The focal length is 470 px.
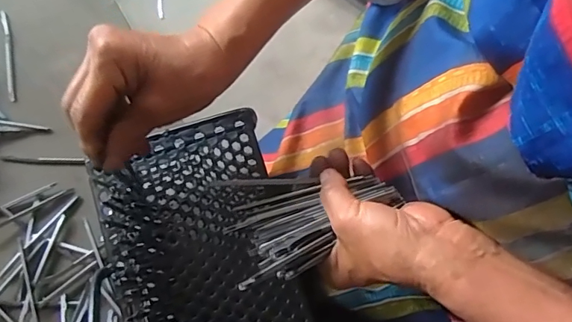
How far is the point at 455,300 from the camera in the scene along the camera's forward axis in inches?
11.28

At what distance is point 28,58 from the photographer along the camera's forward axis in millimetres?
525

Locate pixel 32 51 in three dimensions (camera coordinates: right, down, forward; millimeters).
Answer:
(-281, -121, 527)

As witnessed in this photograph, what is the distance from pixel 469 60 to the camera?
292 millimetres

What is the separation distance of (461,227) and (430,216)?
20mm

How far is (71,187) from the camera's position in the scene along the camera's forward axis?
48.6cm

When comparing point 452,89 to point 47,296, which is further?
point 47,296

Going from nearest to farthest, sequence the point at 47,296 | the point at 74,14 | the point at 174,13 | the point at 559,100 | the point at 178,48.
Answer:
the point at 559,100 < the point at 178,48 < the point at 47,296 < the point at 74,14 < the point at 174,13

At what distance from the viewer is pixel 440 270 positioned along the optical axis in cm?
28.7

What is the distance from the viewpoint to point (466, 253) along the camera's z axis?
0.293 metres

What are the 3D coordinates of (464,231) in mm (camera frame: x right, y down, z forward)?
(116, 46, 304)

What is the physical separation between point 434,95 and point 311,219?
0.404 feet

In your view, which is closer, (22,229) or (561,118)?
(561,118)

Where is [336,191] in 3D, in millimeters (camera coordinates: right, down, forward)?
(36, 22, 333)

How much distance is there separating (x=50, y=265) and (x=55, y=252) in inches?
0.53

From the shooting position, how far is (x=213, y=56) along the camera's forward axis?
0.319 metres

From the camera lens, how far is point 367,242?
1.005ft

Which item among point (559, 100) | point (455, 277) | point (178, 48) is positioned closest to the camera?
point (559, 100)

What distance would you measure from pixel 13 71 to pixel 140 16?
0.620 meters

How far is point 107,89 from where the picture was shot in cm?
29.4

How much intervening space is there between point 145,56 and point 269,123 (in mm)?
787

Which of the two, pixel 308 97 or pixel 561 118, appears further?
pixel 308 97

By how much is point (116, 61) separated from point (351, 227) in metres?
0.181
